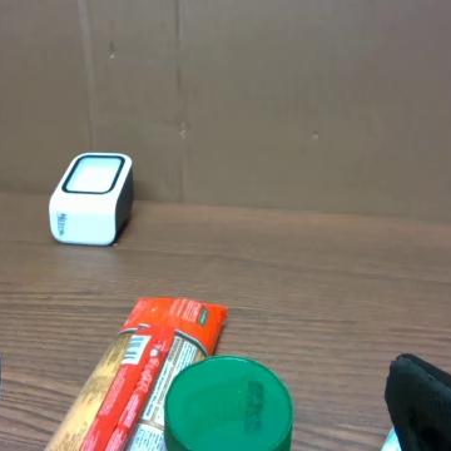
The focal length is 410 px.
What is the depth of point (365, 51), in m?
0.504
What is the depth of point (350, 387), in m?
0.311
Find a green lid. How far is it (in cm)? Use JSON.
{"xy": [227, 401], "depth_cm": 20.3}
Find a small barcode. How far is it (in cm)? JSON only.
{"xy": [138, 343], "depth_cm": 30.1}
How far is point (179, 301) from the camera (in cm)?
35.0
